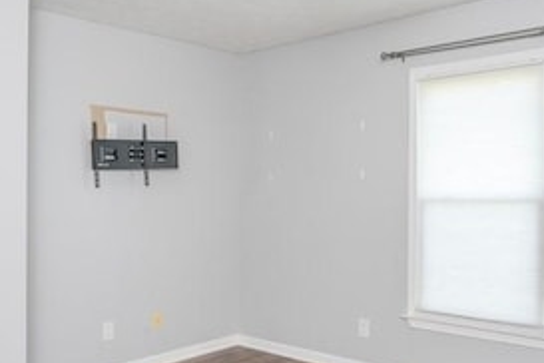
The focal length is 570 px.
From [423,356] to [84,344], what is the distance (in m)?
2.43

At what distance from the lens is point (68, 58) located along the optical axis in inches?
159

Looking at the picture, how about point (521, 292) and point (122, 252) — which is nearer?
point (521, 292)

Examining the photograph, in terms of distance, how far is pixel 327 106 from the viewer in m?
4.58

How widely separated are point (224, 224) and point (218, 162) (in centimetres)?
56

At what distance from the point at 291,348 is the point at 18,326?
234 centimetres

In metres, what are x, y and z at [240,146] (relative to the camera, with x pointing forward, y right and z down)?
(5.19, -0.29, -0.31)

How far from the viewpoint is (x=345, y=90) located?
4.47 metres

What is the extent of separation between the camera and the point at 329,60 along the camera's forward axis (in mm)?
4585

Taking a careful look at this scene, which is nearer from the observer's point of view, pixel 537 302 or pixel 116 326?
pixel 537 302

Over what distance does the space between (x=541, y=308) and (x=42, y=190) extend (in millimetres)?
3344

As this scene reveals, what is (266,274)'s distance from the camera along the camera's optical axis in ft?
16.3

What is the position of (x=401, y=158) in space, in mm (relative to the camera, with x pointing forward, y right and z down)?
(4123, 942, -160)

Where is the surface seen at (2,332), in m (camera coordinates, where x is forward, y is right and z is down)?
(3.03, -1.46, 0.82)

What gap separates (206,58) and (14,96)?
210 cm

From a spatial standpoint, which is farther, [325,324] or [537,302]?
[325,324]

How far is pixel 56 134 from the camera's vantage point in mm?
3965

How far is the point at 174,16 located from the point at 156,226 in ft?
5.29

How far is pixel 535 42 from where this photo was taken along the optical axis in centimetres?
353

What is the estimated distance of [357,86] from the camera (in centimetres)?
440

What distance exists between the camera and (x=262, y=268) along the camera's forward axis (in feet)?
16.4
